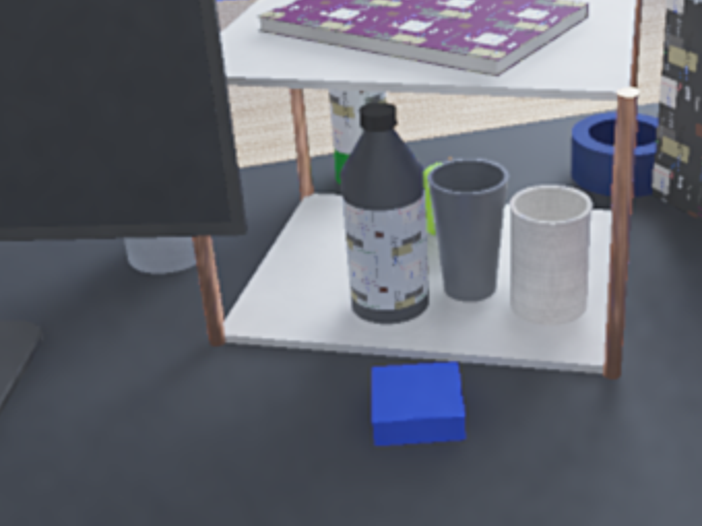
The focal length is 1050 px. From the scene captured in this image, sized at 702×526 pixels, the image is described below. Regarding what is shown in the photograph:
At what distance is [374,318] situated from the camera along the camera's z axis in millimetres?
870

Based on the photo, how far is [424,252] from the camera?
0.857m

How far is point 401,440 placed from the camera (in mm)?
749

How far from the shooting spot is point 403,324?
868mm

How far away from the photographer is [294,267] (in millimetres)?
962

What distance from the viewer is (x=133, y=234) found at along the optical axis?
2.495ft

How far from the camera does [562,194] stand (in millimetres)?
854

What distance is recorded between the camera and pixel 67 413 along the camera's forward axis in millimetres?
816

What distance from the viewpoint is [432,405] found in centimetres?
75.1
